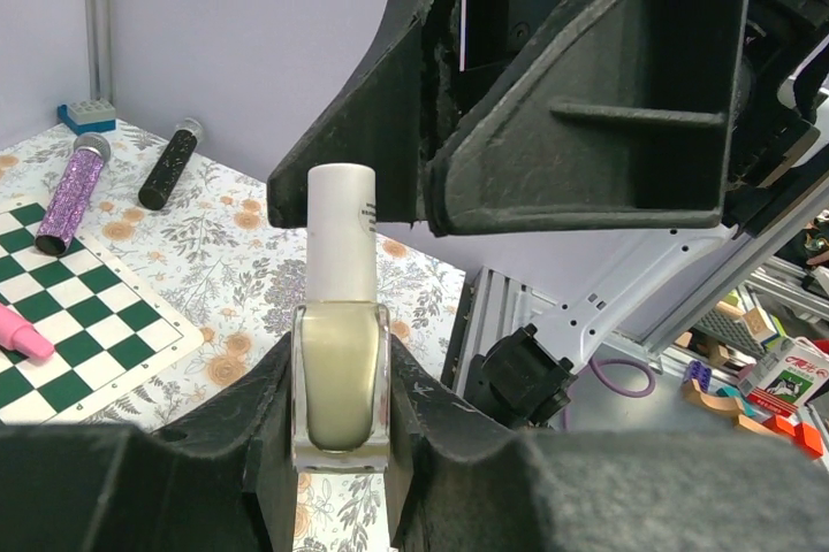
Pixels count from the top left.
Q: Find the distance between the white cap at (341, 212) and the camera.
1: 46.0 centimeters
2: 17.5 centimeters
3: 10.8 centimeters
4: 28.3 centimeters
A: 3
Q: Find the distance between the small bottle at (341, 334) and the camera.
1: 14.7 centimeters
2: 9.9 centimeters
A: 2
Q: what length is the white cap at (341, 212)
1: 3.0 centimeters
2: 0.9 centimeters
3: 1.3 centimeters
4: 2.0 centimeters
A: 1
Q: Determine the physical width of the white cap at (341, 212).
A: 1.5 centimeters
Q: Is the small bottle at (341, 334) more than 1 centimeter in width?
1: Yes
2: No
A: 1
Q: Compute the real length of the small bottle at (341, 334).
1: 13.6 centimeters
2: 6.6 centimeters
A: 2
